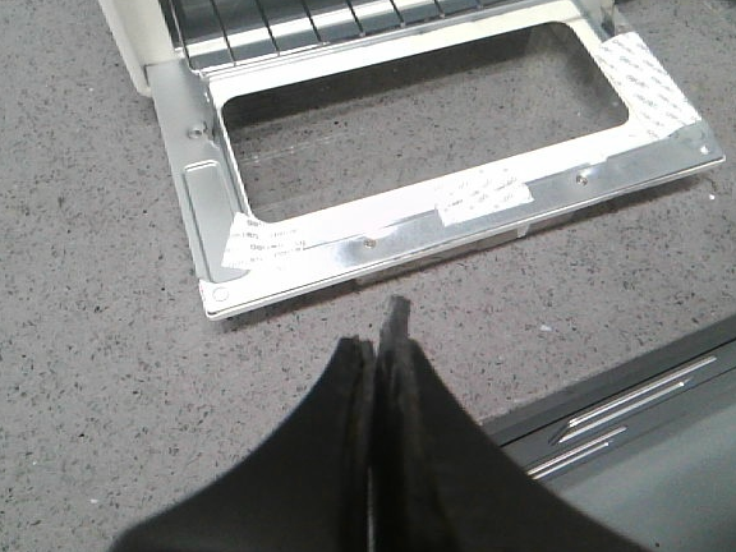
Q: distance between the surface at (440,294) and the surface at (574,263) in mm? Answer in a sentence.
The estimated distance from the surface at (574,263) to the surface at (440,294) is 77 mm.

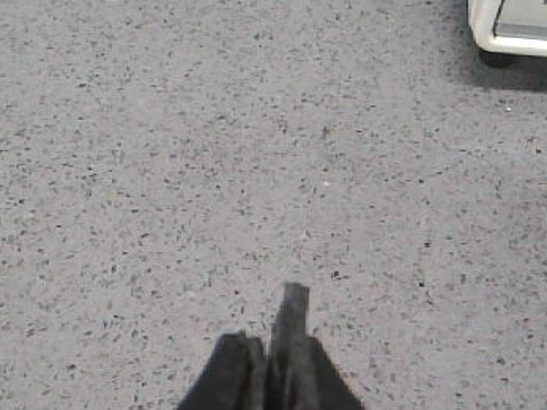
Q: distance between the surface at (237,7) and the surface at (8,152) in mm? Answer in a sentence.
The estimated distance from the surface at (8,152) to the surface at (237,7) is 139 mm.

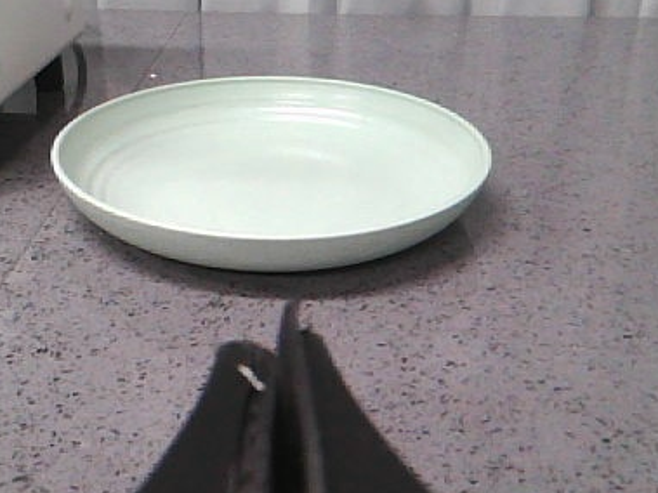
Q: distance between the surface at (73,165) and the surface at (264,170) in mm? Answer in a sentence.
The estimated distance from the surface at (264,170) to the surface at (73,165) is 92 mm.

